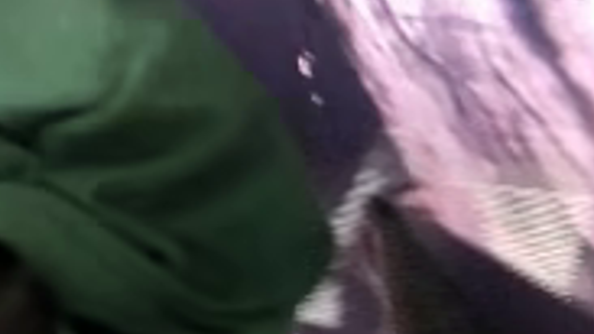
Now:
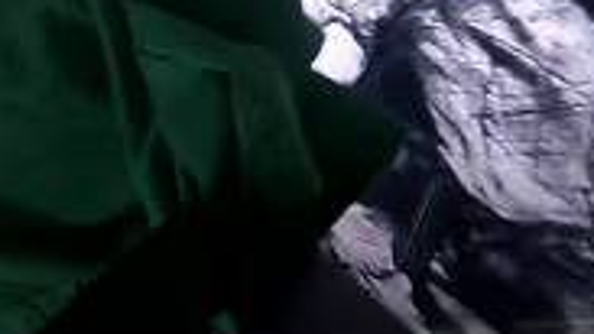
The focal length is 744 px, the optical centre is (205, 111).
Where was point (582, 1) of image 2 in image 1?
out of view
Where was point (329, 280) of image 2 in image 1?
on the gripper
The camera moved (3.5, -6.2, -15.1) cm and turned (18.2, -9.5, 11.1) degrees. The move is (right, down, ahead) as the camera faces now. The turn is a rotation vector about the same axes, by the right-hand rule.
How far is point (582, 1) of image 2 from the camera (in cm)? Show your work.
In image 1: out of view, so can't triangulate
Estimated depth ≈ 20.1 cm
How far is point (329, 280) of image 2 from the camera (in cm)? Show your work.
In image 1: it moves with the camera, so can't triangulate
Estimated depth ≈ 12.0 cm
